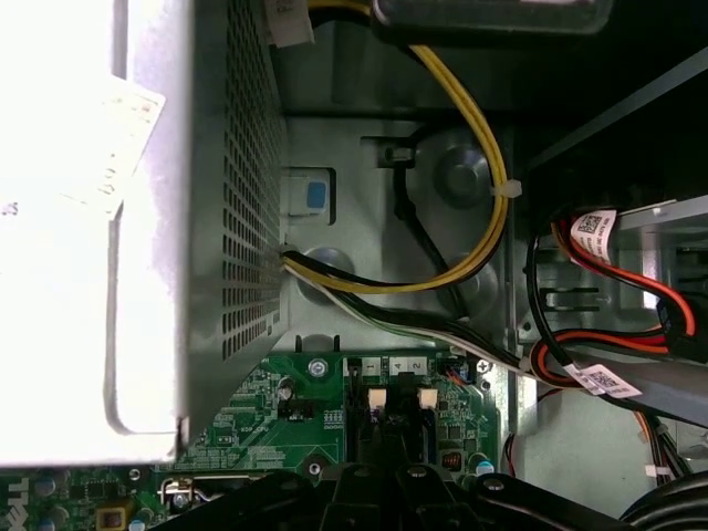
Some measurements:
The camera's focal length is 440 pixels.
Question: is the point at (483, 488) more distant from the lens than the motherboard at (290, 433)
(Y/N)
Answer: N

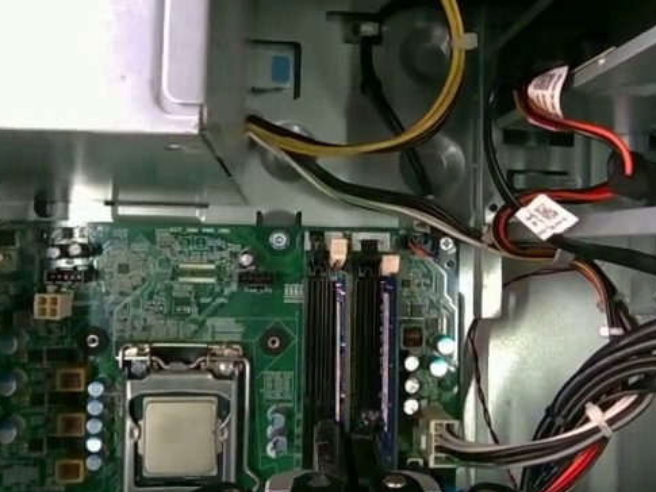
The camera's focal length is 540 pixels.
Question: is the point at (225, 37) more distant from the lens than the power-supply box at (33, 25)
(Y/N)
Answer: Y

